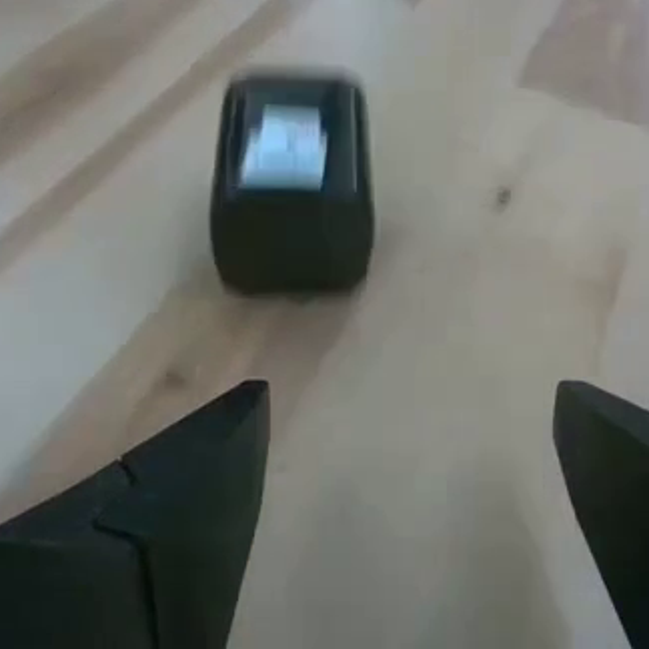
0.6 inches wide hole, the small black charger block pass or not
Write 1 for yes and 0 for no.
0
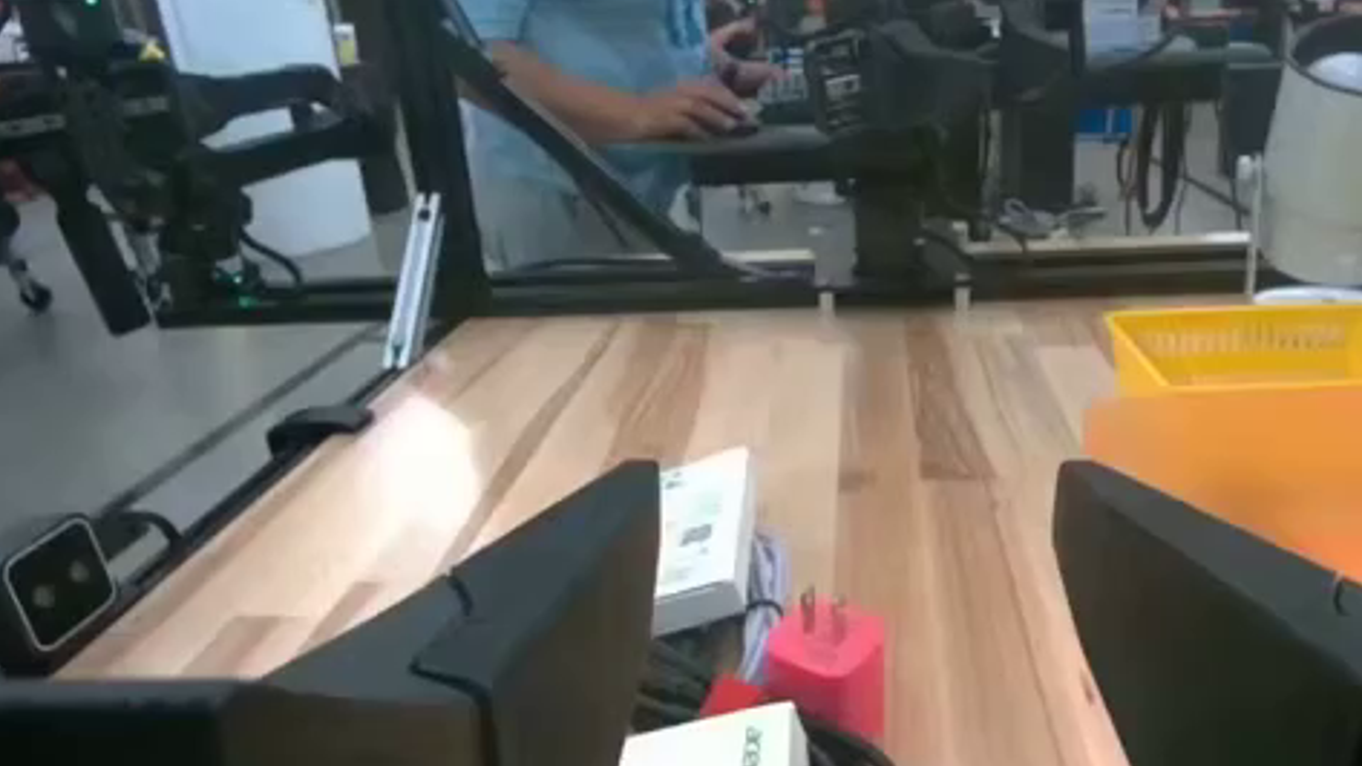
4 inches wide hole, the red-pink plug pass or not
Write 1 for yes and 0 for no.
1
